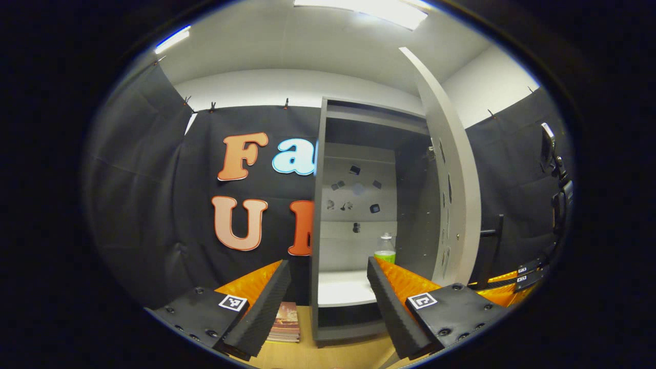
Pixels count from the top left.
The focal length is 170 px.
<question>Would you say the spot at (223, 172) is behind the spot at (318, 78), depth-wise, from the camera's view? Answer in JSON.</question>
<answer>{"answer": false}</answer>
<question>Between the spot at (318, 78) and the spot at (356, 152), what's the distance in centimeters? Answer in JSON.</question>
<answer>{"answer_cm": 161.6}</answer>
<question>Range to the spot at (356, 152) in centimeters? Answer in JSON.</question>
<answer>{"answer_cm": 70.2}</answer>
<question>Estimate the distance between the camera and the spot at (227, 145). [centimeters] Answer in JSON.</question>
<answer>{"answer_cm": 80.5}</answer>
